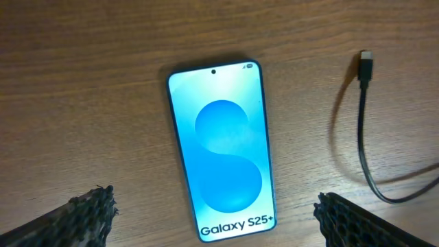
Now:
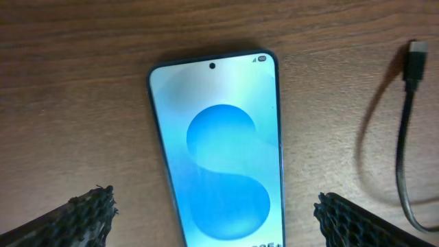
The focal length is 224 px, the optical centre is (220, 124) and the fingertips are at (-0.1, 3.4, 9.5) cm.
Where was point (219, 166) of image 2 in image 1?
[221, 149]
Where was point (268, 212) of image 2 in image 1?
[260, 188]
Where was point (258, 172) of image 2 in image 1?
[251, 154]
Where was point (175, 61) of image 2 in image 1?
[186, 69]
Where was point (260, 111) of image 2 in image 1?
[250, 105]
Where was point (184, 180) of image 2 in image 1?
[194, 162]
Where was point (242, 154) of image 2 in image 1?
[238, 139]
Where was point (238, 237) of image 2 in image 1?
[237, 210]
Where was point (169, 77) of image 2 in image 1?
[182, 80]
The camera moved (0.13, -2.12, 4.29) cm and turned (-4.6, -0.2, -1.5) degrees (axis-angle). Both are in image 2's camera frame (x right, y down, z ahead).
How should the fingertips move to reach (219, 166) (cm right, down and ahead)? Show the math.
Match in image 1: (221, 149)
Lens distortion: small
With the camera's turn undone = (221, 149) rotated by (4.6, 0.2, 1.5) degrees = (221, 131)
Shift in y = 131 - 166 = -35 px
Pixels from centre = 131 - 124 = 7 px
Depth = (focal length * move down - pixels from centre * move ahead) / shift = (224 * (-2.12) - 7 * 4.29) / (-35) = (-474.88 - 30.03) / (-35) = -504.91 / (-35) = 14.4 cm
Right of the camera = (x - centre x) * depth / focal length = (219 - 220) * 14.4 / 224 = -0.1 cm
Down from the camera = (y - centre y) * depth / focal length = (166 - 124) * 14.4 / 224 = 2.7 cm
Offset = (right, down, depth) - fingertips = (-0.1, 2.7, 14.4) - (-0.1, 3.4, 9.5) = (0.0, -0.7, 4.9) cm
Between the fingers? no
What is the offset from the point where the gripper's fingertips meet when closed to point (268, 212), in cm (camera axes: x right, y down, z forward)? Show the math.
Match in image 1: (260, 188)
Lens distortion: small
With the camera's turn undone = (260, 188) rotated by (4.6, 0.2, 1.5) degrees = (259, 170)
Shift in y = 170 - 212 = -42 px
Pixels from centre = 170 - 124 = 46 px
Depth = (focal length * move down - pixels from centre * move ahead) / shift = (224 * (-2.12) - 46 * 4.29) / (-42) = (-474.88 - 197.34) / (-42) = -672.22 / (-42) = 16.0 cm
Right of the camera = (x - centre x) * depth / focal length = (268 - 220) * 16.0 / 224 = 3.4 cm
Down from the camera = (y - centre y) * depth / focal length = (212 - 124) * 16.0 / 224 = 6.3 cm
Offset = (right, down, depth) - fingertips = (3.4, 6.3, 16.0) - (-0.1, 3.4, 9.5) = (3.5, 2.9, 6.5) cm
Between the fingers? no
